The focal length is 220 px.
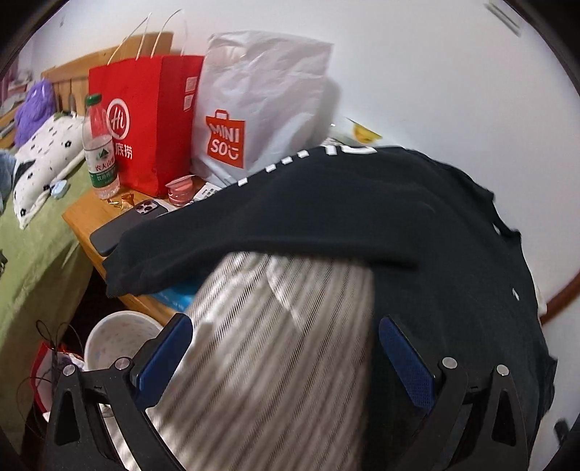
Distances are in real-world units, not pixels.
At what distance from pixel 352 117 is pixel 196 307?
1.349 feet

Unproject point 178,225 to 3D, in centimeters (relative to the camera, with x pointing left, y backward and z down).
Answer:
(10.8, -20.3, -2.5)

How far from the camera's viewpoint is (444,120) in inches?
11.12

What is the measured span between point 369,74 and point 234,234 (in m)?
0.377

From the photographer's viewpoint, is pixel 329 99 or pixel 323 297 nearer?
pixel 323 297

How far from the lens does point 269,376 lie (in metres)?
0.111

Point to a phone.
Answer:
(119, 232)

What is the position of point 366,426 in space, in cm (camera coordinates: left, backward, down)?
(-5.1, -10.1, 11.2)

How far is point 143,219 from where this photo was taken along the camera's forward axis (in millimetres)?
307

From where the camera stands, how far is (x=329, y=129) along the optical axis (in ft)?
1.162

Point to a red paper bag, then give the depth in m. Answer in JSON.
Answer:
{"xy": [145, 123], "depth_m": 0.260}

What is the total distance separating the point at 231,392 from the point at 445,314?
18.8 cm

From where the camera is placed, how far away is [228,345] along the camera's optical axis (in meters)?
0.115

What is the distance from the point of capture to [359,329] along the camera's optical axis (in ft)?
0.480

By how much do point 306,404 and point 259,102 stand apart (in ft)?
1.179

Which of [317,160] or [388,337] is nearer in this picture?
[388,337]

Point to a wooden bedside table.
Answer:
[81,215]

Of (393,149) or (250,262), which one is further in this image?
(393,149)

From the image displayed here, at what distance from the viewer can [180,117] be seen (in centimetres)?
30.3

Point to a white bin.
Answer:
[116, 337]

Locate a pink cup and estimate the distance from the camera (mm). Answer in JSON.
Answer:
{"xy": [179, 188], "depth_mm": 358}

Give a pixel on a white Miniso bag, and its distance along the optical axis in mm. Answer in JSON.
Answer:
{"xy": [261, 108], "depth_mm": 287}

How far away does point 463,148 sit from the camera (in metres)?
0.296
